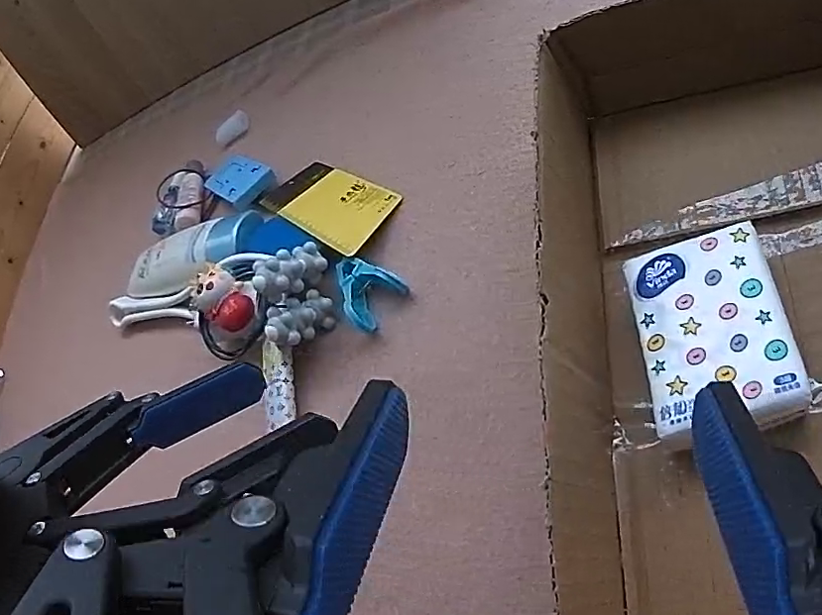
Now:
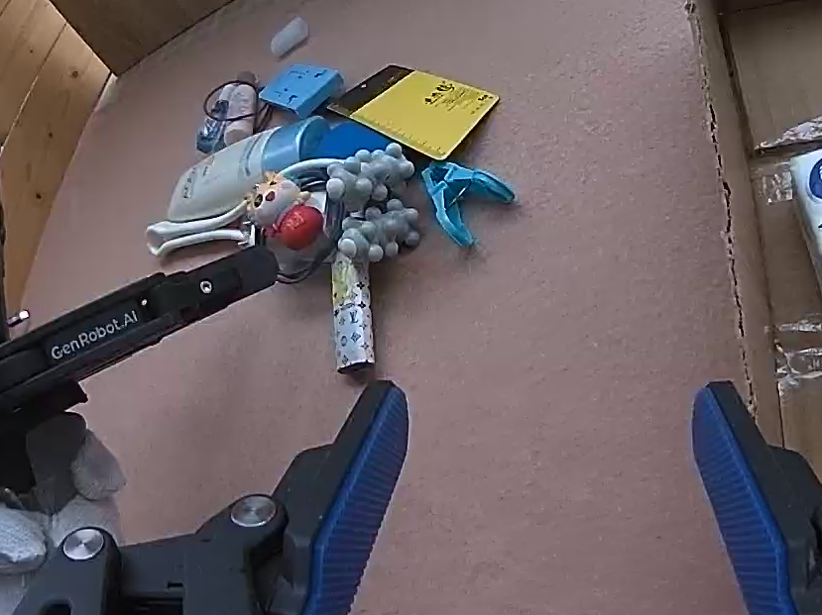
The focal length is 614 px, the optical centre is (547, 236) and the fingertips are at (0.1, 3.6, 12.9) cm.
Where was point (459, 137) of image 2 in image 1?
[366, 235]
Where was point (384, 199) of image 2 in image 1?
[302, 291]
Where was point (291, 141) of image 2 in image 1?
[229, 231]
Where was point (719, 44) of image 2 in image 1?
[580, 152]
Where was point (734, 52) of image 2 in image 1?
[597, 157]
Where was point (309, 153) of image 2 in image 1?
[243, 246]
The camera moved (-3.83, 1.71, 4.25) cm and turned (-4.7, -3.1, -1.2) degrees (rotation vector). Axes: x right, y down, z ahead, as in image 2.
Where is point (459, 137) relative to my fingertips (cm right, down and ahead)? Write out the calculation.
Same point in image 1: (366, 235)
Lens distortion: too large to triangulate
Depth by eye ~ 27.8 cm
Right of the camera = (x - centre x) * depth / focal length = (459 - 547) * 27.8 / 614 = -4.0 cm
Down from the camera = (y - centre y) * depth / focal length = (137 - 236) * 27.8 / 614 = -4.5 cm
From the fingertips = (right, down, depth) - fingertips = (-4.0, -4.5, 27.8) - (0.1, 3.6, 12.9) = (-4.1, -8.1, 14.9) cm
Would the fingertips close on that exact spot? no
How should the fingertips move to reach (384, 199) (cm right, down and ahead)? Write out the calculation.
Same point in image 1: (302, 291)
Lens distortion: too large to triangulate
Depth by eye ~ 27.0 cm
Right of the camera ~ -7.3 cm
Down from the camera ~ -1.7 cm
From the fingertips = (right, down, depth) - fingertips = (-7.3, -1.7, 27.0) - (0.1, 3.6, 12.9) = (-7.4, -5.3, 14.1) cm
Would the fingertips close on that exact spot? no
